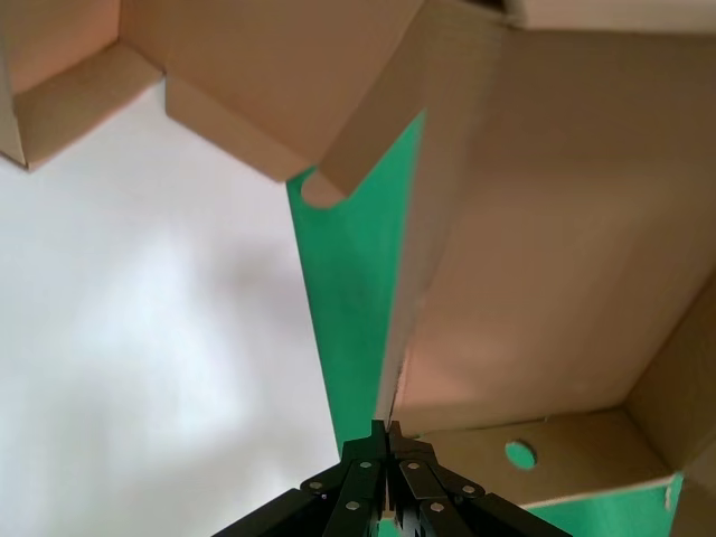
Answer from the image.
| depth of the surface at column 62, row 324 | 30 cm. |
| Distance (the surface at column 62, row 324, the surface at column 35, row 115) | 18 cm. |
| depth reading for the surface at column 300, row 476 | 34 cm. |
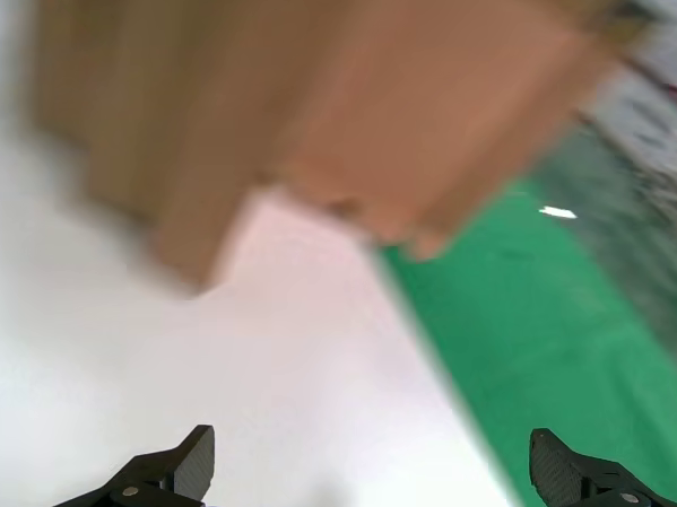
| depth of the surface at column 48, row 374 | 22 cm. |
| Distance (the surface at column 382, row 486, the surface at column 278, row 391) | 9 cm. |
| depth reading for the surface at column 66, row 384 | 22 cm. |
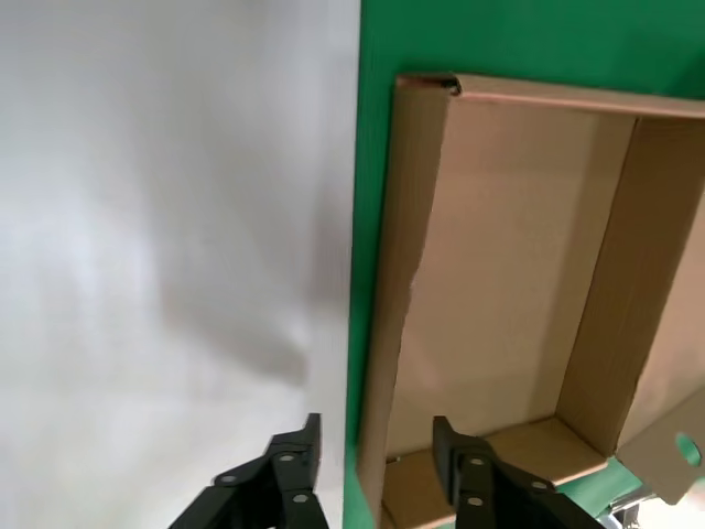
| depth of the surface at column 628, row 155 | 24 cm. |
